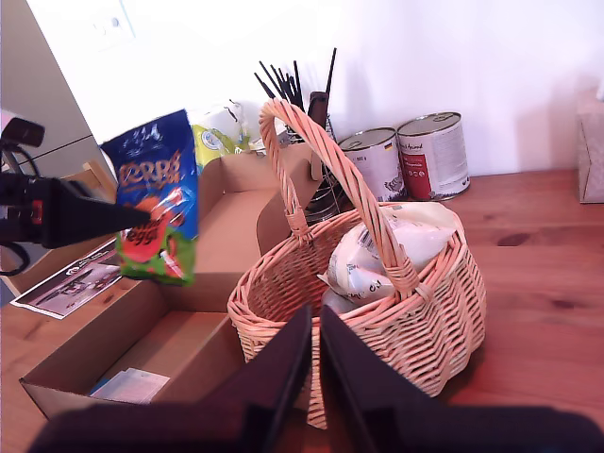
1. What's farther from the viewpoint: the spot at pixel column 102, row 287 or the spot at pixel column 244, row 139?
the spot at pixel column 244, row 139
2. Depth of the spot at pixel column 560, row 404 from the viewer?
31.9 cm
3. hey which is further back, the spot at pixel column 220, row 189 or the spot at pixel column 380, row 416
the spot at pixel column 220, row 189
